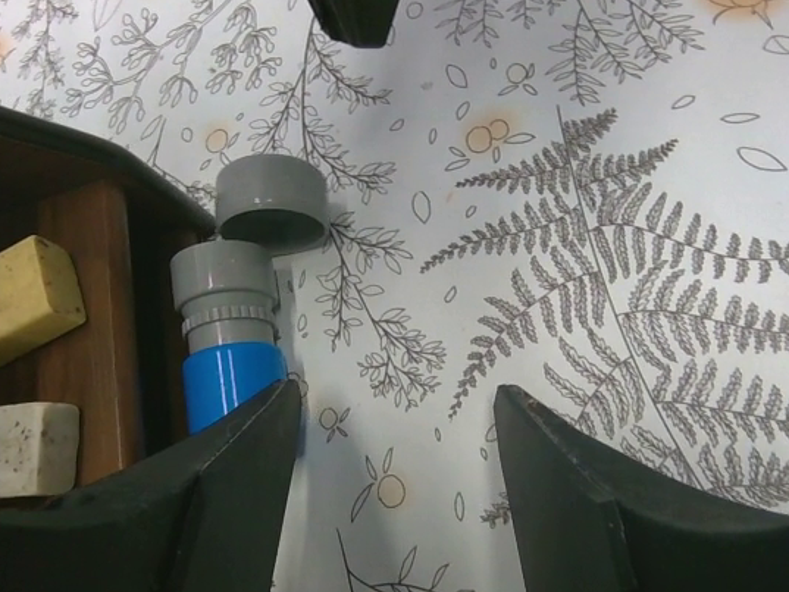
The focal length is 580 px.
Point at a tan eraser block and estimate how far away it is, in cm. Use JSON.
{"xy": [6, 451], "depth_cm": 12.4}
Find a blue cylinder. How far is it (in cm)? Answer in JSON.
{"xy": [225, 375], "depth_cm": 14.7}
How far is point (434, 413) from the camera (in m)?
0.159
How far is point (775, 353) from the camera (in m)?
0.139
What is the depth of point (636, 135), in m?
0.161
